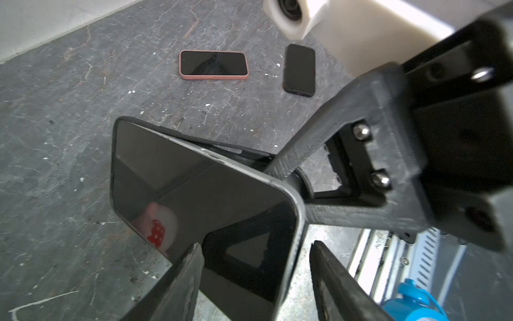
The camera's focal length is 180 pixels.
I need to point straight at the pink-cased phone located at (207, 77). How much left/right, how much up/down?
left by 106 millimetres, up by 49 millimetres
Depth estimate for the pink-cased phone located at (207, 77), please.
392 millimetres
